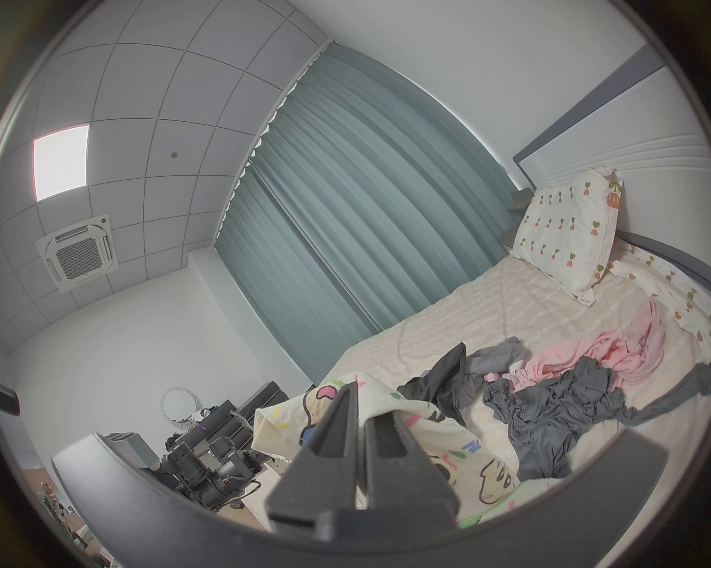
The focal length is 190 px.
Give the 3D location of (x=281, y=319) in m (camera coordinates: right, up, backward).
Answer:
(-1.008, -0.483, -2.529)

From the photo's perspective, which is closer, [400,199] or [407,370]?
[407,370]

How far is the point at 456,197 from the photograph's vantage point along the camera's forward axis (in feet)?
4.086

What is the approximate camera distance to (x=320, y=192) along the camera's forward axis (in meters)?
1.681

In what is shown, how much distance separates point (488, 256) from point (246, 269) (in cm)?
289.0

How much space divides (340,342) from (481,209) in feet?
6.346

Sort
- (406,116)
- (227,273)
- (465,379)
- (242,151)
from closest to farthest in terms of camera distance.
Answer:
(465,379) → (406,116) → (242,151) → (227,273)

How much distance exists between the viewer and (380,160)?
1.368 m

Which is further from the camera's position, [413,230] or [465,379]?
[413,230]

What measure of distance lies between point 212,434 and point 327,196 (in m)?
2.860

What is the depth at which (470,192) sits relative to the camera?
119.4 cm

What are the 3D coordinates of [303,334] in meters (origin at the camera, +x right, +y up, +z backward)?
(-0.679, -0.661, -2.438)

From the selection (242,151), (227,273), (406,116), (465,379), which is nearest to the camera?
(465,379)

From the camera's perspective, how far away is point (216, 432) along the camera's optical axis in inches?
60.37

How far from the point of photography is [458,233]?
1.319 m

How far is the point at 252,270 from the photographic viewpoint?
8.178ft

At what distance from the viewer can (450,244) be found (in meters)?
1.367

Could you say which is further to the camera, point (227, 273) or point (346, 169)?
point (227, 273)

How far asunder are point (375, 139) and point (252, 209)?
167.5cm

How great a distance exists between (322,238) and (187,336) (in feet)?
8.003

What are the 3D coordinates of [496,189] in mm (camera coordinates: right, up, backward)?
(1034, 693, -1120)

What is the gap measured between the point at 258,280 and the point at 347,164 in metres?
1.904

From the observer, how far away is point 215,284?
8.332 feet
